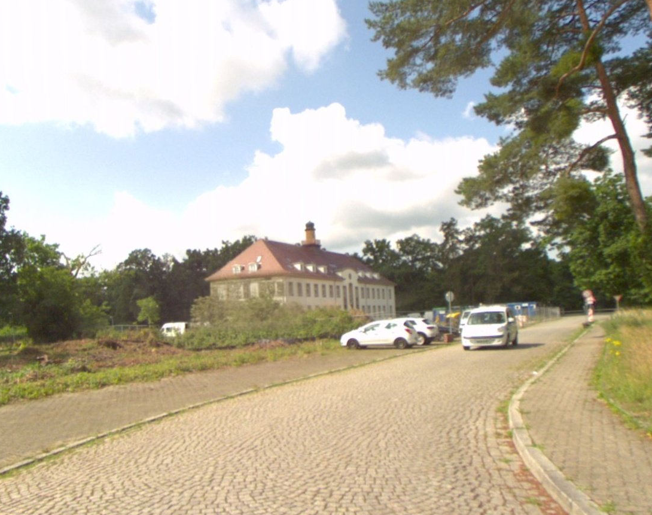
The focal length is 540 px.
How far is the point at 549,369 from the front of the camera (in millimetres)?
16127

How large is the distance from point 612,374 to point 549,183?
64.0ft

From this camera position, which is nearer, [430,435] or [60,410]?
[430,435]

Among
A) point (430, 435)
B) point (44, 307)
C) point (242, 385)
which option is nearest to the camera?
point (430, 435)

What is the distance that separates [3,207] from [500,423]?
2744 inches

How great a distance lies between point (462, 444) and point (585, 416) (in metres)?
2.43

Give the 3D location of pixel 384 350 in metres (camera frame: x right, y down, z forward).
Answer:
(2.84, 4.91, 28.52)

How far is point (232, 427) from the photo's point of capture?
8414mm

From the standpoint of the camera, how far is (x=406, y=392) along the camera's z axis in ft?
39.9

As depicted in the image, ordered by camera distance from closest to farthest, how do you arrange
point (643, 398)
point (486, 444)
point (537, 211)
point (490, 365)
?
point (486, 444) → point (643, 398) → point (490, 365) → point (537, 211)

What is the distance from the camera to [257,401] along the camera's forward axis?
11.7m

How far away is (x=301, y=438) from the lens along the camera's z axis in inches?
302

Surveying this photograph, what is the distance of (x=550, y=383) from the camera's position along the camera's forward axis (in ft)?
41.5

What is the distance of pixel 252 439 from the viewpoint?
775 centimetres

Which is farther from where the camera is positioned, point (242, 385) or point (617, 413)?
point (242, 385)

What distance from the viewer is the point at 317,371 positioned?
61.3ft

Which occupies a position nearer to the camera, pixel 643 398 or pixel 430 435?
pixel 430 435

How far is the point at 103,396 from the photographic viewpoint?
1313 cm

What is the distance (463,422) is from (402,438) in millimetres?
1479

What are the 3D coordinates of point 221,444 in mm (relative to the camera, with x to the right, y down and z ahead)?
(-1500, 2625, 7263)

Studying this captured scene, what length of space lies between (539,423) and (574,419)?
542mm

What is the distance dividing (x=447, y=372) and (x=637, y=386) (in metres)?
6.76

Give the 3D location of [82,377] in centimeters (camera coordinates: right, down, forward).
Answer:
(-788, 382, 1623)
